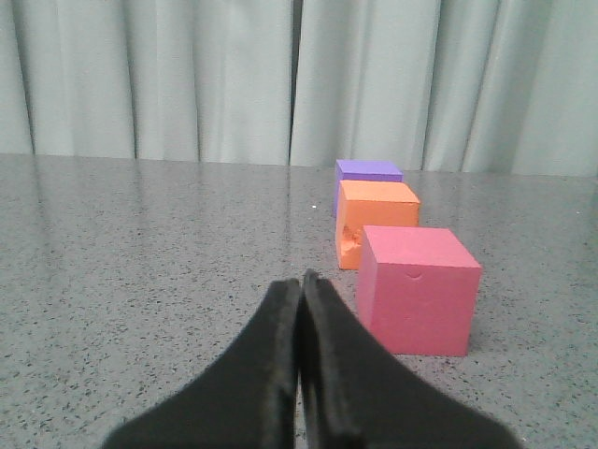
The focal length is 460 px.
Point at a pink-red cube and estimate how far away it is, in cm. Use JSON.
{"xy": [418, 278], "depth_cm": 26.0}
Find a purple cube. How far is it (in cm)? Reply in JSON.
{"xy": [349, 168], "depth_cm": 46.8}
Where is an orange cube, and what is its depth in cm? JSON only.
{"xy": [378, 203], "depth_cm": 36.2}
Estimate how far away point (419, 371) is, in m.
0.261
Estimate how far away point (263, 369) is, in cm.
7.5
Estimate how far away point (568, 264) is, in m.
0.411
